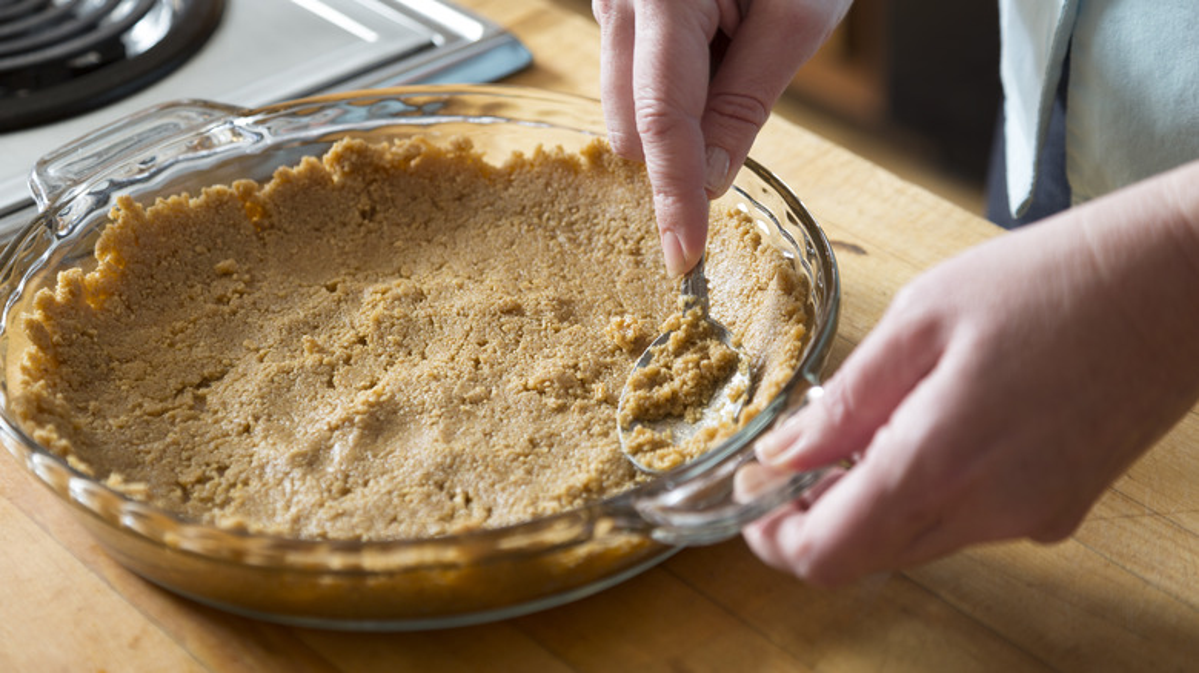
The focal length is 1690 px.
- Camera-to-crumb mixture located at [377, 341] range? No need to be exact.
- I'd say 0.50 m.
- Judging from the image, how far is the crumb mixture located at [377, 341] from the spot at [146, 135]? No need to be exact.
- I'd say 0.11 m.
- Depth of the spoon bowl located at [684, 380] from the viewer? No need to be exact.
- 0.48 m from the camera.
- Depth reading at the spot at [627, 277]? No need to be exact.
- Looks like 0.52 m.
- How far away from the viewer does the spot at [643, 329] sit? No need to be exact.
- That's 0.50 m.
